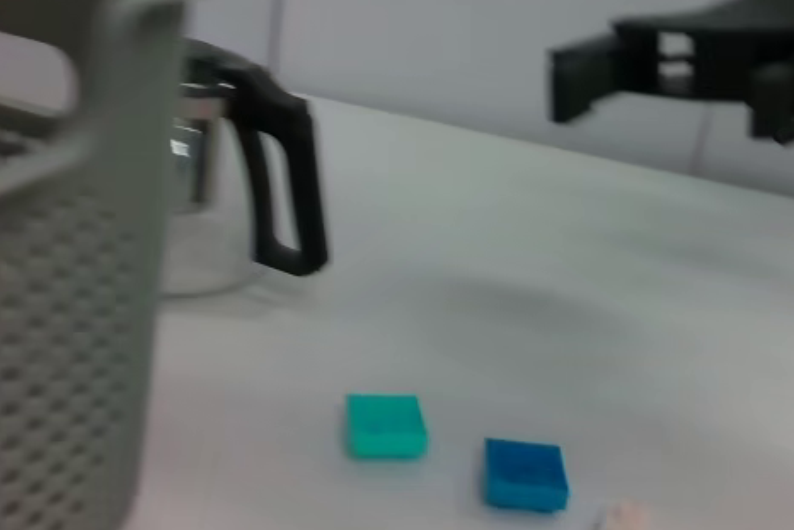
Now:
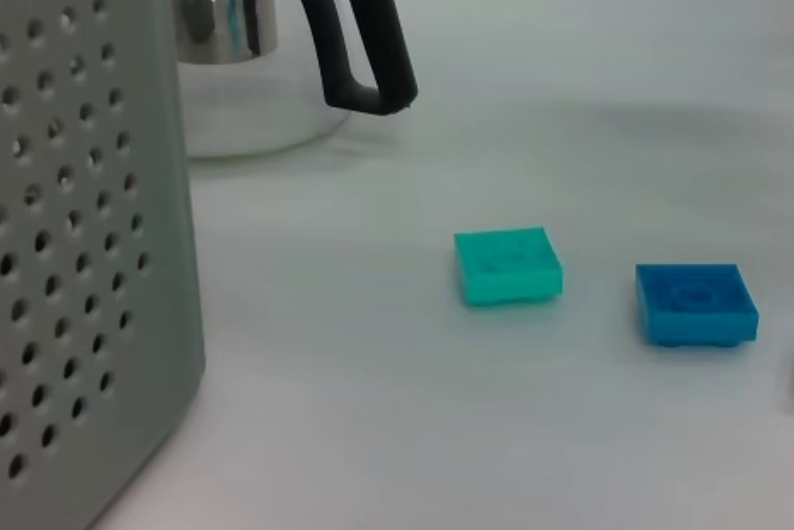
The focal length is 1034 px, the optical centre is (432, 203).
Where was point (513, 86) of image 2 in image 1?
[410, 252]
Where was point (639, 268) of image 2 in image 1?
[487, 440]
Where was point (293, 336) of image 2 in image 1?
[210, 468]
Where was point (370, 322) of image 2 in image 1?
[272, 463]
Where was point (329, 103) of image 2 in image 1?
[256, 259]
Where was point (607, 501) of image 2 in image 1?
out of view
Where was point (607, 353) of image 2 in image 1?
[454, 509]
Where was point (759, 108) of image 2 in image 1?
[605, 301]
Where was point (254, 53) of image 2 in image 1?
[199, 207]
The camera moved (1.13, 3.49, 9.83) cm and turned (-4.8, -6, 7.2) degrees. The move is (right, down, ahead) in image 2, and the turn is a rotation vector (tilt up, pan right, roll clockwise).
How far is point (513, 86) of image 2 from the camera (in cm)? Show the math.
Same point in image 1: (410, 252)
Lens distortion: small
Corrected for the turn = (410, 252) rotated by (4.8, 6, -7.2) degrees = (519, 161)
Disparity in y = 161 - 86 = 75 px
Pixels from centre = 161 - 203 = -42 px
Depth = (focal length * move down - pixels from centre * move ahead) / disparity = (1034 * 3.49 - (-42) * 9.83) / 75 = (3608.66 - (-412.86)) / 75 = 4021.52 / 75 = 53.6 cm
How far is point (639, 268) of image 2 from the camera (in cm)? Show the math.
Same point in image 1: (487, 440)
Lens distortion: small
Corrected for the turn = (487, 440) rotated by (4.8, 6, -7.2) degrees = (619, 337)
Disparity in y = 337 - 268 = 69 px
Pixels from centre = 337 - 203 = 134 px
Depth = (focal length * move down - pixels from centre * move ahead) / disparity = (1034 * 3.49 - 134 * 9.83) / 69 = (3608.66 - 1317.22) / 69 = 2291.44 / 69 = 33.2 cm
